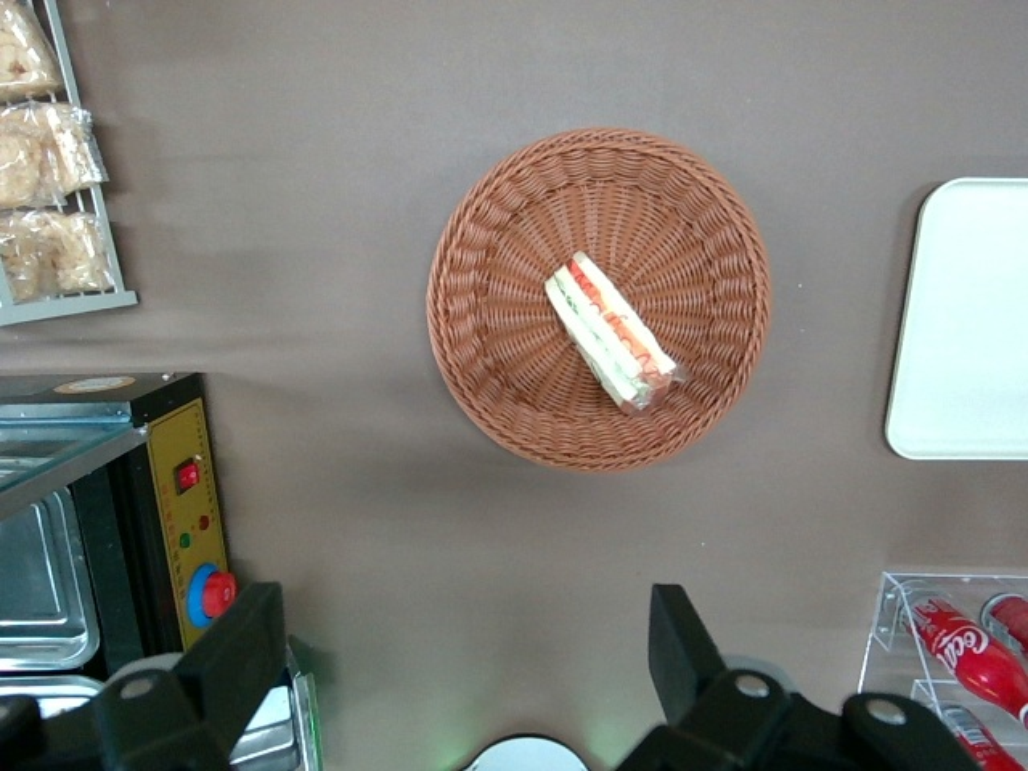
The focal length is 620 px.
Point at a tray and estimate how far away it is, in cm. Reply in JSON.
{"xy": [972, 322], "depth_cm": 58.6}
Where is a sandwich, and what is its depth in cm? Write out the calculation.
Position in the image: (611, 330)
Opposite edges: (583, 354), (634, 312)
Size in the image = sqrt((634 - 583)**2 + (354 - 312)**2) = 66 px
Actual size ~ 5.3 cm
Depth = focal length * actual size / size in the image = 620 * 5.3 / 66 = 49.8 cm
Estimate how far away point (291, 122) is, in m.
0.546
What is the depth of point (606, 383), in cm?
50.0
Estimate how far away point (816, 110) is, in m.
0.543
